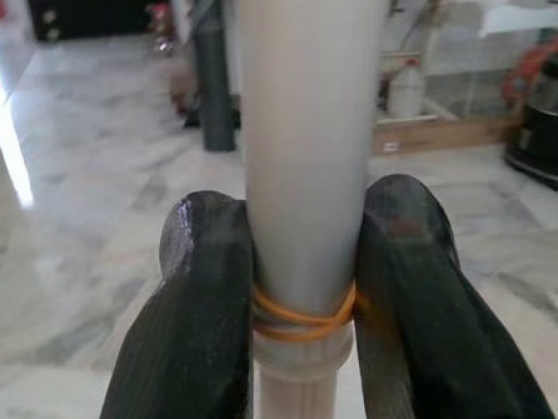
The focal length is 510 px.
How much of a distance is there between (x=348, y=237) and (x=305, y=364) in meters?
0.029

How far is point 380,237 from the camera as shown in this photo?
85 mm

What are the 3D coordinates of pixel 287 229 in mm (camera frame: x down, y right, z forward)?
(3, 1, 81)

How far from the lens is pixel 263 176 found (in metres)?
0.078

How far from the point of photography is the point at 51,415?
98.6cm

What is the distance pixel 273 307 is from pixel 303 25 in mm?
49

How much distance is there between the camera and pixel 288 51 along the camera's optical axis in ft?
0.213

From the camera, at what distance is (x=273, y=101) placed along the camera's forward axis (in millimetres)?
70

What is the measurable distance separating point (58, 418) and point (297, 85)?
3.590ft

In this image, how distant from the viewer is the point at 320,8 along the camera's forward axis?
0.062 meters

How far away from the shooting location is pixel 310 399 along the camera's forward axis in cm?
10.9

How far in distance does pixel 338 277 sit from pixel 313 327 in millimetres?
11

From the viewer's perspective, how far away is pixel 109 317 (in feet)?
3.978

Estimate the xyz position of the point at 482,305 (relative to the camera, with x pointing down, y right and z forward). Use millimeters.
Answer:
(14, 29, 73)

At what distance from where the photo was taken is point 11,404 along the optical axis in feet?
3.300

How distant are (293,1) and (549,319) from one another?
1345 millimetres

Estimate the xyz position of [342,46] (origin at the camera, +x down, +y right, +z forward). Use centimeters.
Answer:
(-2.1, 0.8, 6.5)
